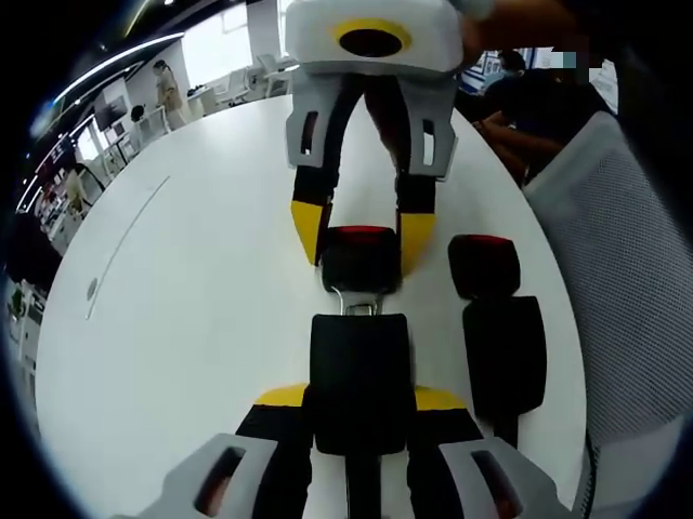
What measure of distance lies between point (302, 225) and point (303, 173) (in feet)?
0.12

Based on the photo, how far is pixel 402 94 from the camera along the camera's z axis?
0.326 feet

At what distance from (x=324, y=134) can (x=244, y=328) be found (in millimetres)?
141

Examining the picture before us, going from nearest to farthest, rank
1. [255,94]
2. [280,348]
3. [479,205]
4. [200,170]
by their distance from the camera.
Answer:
[280,348] < [479,205] < [200,170] < [255,94]

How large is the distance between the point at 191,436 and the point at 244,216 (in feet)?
0.68

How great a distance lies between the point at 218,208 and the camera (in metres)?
0.22

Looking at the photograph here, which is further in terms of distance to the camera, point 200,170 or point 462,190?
point 200,170

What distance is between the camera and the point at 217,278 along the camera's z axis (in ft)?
0.56

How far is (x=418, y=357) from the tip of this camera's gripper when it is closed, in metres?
0.04

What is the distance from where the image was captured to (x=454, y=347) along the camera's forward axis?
0.14 metres

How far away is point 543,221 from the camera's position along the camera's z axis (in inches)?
8.57

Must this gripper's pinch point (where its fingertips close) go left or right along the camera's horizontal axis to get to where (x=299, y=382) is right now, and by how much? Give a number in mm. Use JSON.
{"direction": "left", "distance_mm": 39}

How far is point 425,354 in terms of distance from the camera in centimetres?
14.0

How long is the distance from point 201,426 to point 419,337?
169 millimetres

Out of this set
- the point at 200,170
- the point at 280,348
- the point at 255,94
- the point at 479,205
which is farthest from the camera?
the point at 255,94

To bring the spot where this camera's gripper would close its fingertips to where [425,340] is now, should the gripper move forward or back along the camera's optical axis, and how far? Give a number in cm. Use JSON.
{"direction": "forward", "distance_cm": 3.0}

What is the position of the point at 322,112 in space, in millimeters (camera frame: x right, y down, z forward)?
(-20, -96, 111)

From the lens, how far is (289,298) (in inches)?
6.39

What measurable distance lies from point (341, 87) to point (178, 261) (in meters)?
0.21

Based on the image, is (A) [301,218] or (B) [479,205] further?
(B) [479,205]

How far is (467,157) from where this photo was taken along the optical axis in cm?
27.4

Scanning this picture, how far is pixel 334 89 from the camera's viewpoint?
0.329 ft

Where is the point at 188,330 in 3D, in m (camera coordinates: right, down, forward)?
(-0.135, 0.044, 0.147)

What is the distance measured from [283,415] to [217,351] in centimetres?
9.8

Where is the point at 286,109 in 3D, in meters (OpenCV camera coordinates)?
(-0.159, -0.378, 0.407)

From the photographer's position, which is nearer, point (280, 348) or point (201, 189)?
point (280, 348)

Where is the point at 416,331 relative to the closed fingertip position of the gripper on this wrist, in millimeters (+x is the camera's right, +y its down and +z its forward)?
(37, -21, 33)
